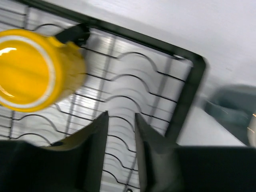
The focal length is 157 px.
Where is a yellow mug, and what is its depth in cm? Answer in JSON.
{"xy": [28, 73], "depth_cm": 15.2}
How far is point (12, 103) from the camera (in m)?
0.154
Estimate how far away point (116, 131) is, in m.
0.282
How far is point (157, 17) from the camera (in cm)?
24.4
